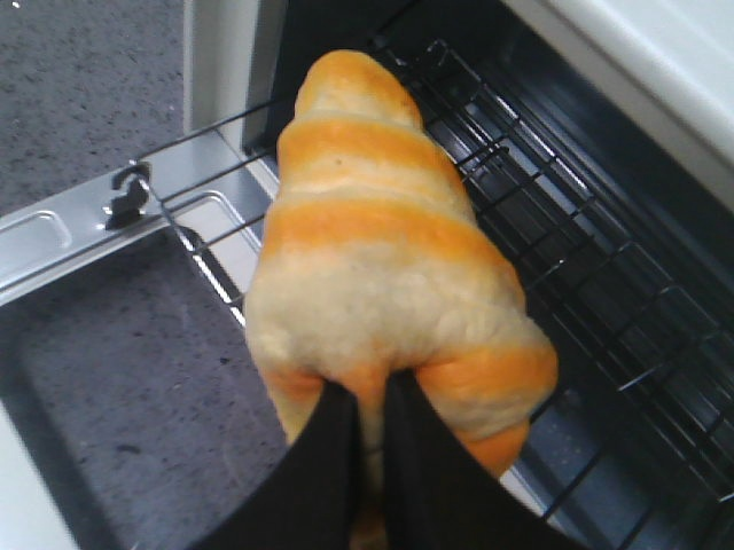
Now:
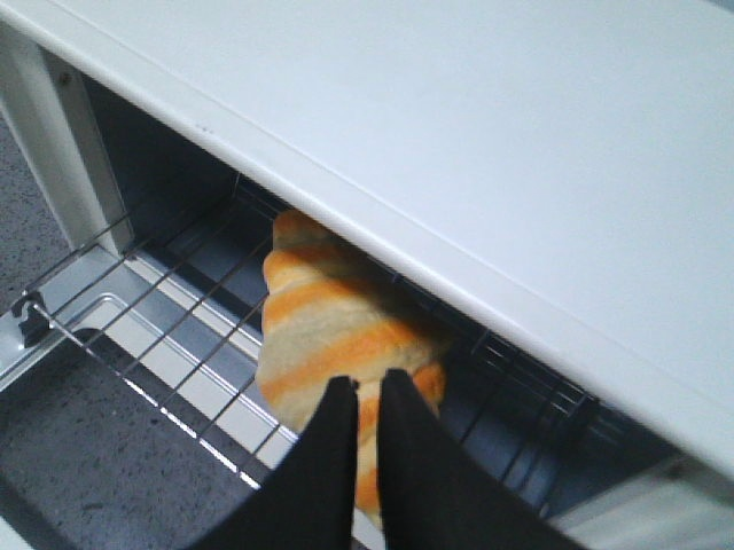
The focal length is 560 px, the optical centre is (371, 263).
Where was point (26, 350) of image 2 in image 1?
[107, 232]
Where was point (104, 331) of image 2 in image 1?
[206, 239]
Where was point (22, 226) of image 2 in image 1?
[121, 84]
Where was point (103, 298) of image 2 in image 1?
[209, 196]
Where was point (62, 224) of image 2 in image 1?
[189, 91]
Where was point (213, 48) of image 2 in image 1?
out of view
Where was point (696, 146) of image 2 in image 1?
out of view
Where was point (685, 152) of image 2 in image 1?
out of view
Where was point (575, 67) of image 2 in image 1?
out of view
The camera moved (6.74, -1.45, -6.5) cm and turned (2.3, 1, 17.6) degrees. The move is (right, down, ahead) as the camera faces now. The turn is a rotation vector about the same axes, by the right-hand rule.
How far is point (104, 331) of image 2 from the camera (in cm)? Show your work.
Match in image 1: (206, 239)
Lens distortion: small
Without the rotation = (206, 239) rotated by (-2.3, -1, -17.6) degrees = (199, 314)
Shift in x = 199 - 104 = 95 px
Pixels from centre = 199 - 371 = -172 px
Depth = (focal length * move right - pixels from centre * move ahead) / shift = (560 * 6.74 - (-172) * (-6.5)) / 95 = (3774.4 - 1118) / 95 = 2656.4 / 95 = 28.0 cm
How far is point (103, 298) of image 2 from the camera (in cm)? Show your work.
Match in image 1: (209, 196)
Lens distortion: small
Without the rotation = (209, 196) rotated by (-2.3, -1, -17.6) degrees = (190, 272)
Shift in x = 190 - 103 = 87 px
Pixels from centre = 190 - 371 = -181 px
Depth = (focal length * move right - pixels from centre * move ahead) / shift = (560 * 6.74 - (-181) * (-6.5)) / 87 = (3774.4 - 1176.5) / 87 = 2597.9 / 87 = 29.9 cm
